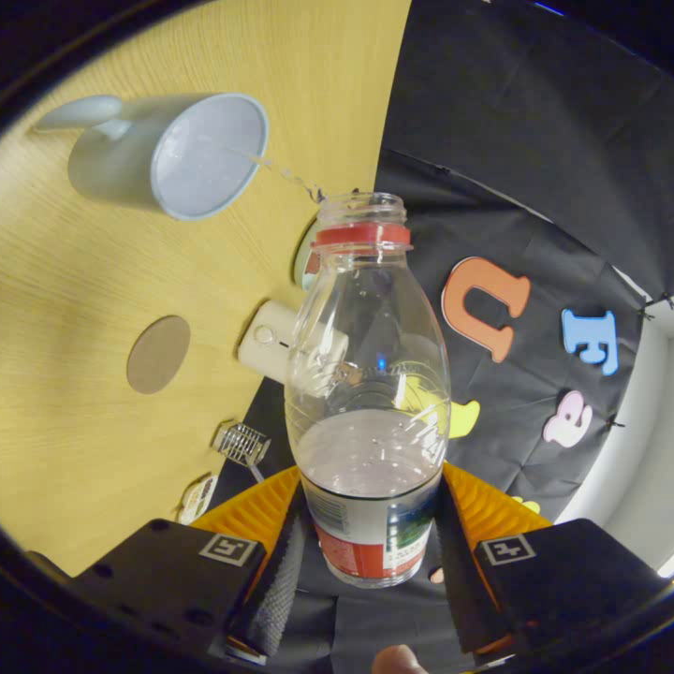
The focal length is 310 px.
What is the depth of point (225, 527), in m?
0.078
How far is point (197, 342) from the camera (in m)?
0.410
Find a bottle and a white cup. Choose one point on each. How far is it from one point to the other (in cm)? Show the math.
Bottle: at (367, 363), depth: about 9.0 cm
White cup: at (151, 179), depth: about 7.8 cm
Offset across the image: about 11.8 cm
Depth offset = 9.0 - 7.8 = 1.2 cm
Distance = sqrt(offset across the image^2 + depth offset^2) = sqrt(11.8^2 + 1.2^2) = 11.9 cm
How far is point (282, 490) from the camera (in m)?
0.110
